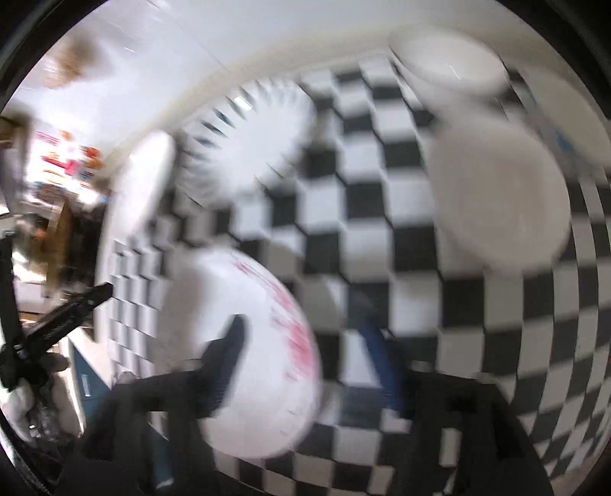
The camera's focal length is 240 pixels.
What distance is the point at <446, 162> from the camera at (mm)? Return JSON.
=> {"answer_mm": 160}
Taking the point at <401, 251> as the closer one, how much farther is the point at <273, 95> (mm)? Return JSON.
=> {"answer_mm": 84}
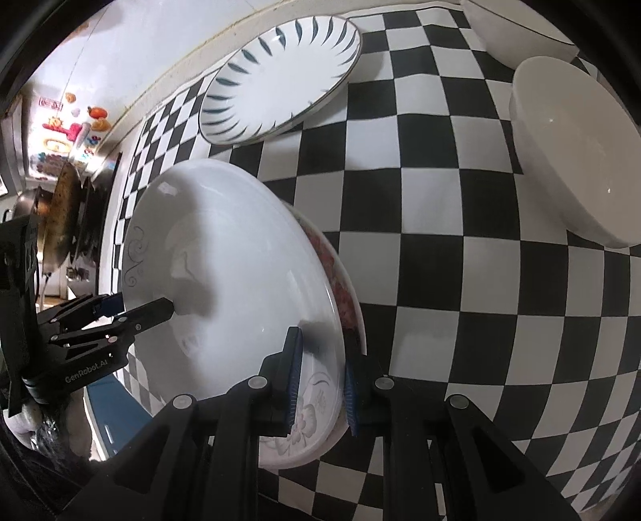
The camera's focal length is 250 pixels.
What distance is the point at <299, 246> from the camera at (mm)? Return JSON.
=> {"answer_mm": 108}
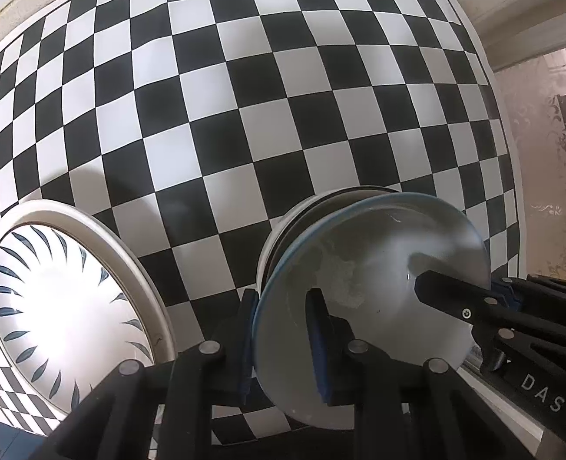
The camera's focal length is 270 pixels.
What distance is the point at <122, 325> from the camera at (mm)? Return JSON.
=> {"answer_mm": 146}
